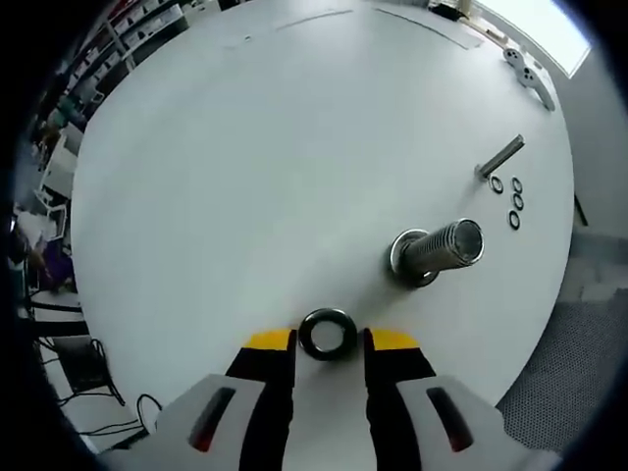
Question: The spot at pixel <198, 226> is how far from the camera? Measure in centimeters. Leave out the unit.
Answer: 14.0

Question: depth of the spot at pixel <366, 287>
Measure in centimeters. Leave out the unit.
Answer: 12.9

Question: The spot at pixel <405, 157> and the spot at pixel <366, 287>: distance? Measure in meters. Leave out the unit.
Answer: 0.105

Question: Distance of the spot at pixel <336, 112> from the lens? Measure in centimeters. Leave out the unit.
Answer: 15.9

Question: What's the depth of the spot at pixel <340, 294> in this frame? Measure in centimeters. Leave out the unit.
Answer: 12.9

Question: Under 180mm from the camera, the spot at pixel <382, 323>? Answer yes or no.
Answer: yes

